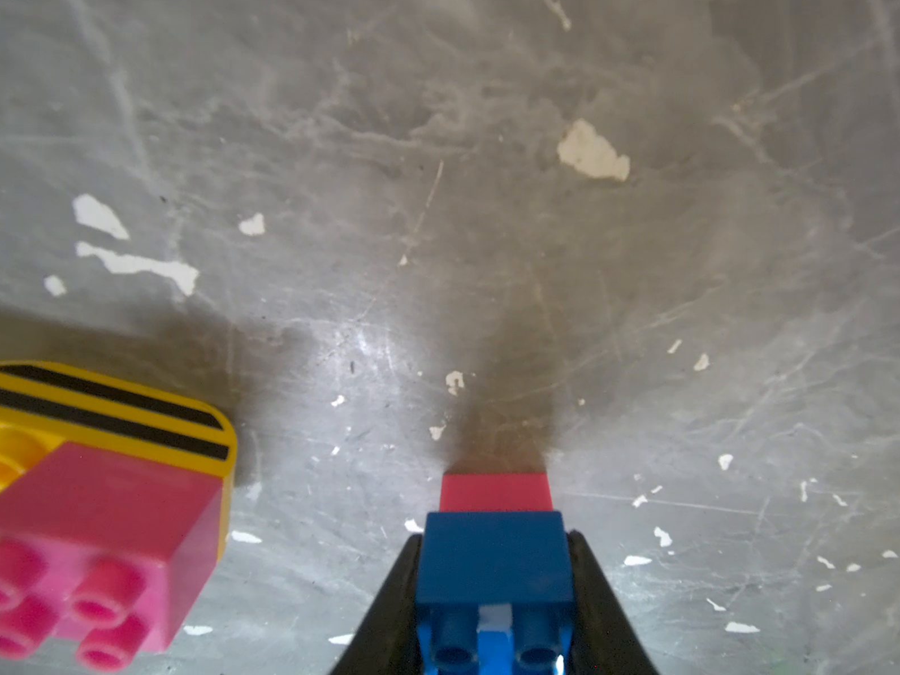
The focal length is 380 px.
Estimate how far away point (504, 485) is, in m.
0.10
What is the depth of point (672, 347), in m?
0.08
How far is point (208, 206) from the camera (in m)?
0.07
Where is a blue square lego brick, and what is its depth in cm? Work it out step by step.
Pixel: (493, 558)
Opposite edges: (420, 558), (568, 557)
Apparent size = √((568 − 420)² + (558 − 557)²) = 148 px
Real size ≈ 3.0 cm
Depth = focal length × real size ÷ apparent size = 380 × 3.0 ÷ 148 = 7.7 cm
